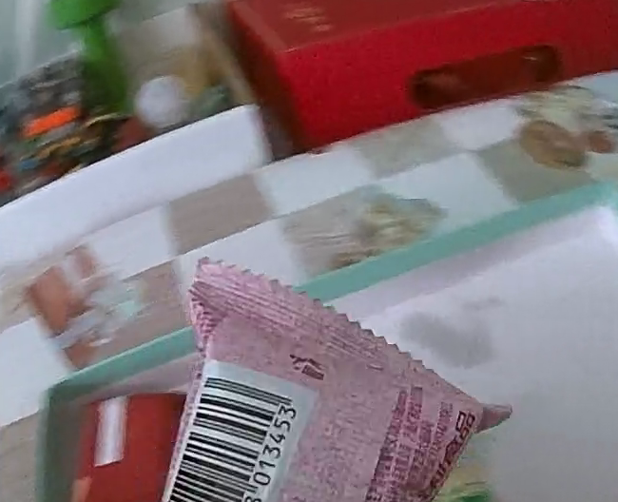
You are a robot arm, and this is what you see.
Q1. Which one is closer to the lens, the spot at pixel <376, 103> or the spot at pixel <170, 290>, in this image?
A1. The spot at pixel <170, 290>.

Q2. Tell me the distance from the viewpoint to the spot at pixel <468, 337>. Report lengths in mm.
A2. 252 mm.

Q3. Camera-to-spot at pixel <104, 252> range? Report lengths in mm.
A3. 348 mm.

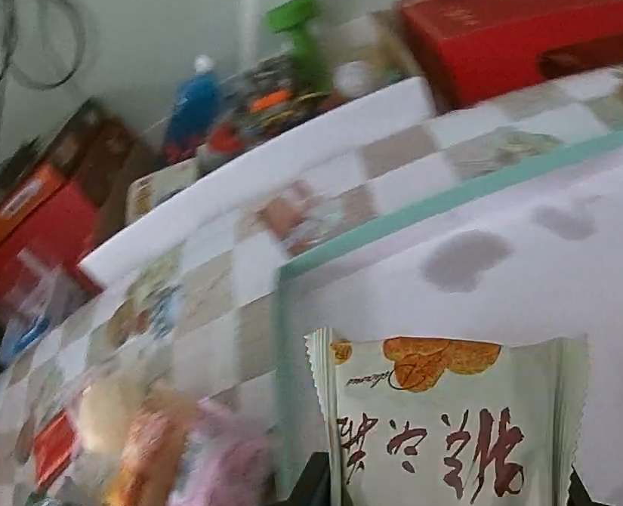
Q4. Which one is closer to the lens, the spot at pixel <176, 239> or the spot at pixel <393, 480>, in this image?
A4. The spot at pixel <393, 480>.

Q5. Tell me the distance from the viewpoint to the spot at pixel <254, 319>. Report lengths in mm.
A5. 331 mm.

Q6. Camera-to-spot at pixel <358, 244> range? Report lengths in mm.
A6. 298 mm.

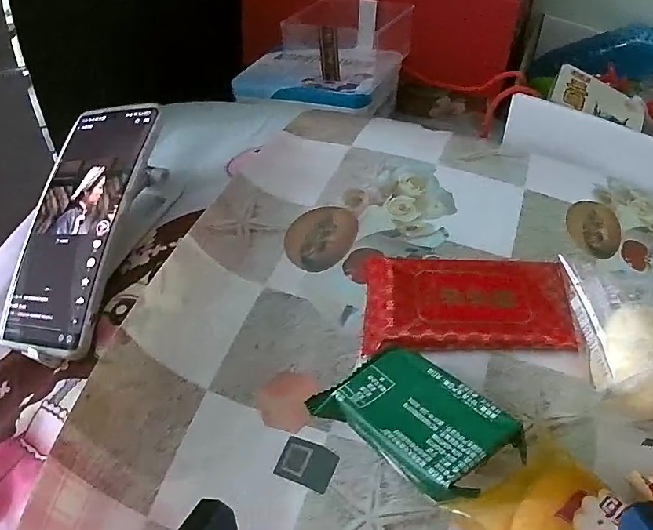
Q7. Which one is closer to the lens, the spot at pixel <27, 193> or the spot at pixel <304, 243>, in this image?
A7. The spot at pixel <304, 243>.

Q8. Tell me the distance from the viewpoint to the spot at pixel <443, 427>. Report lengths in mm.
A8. 167 mm.

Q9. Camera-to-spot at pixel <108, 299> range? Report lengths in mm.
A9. 272 mm.

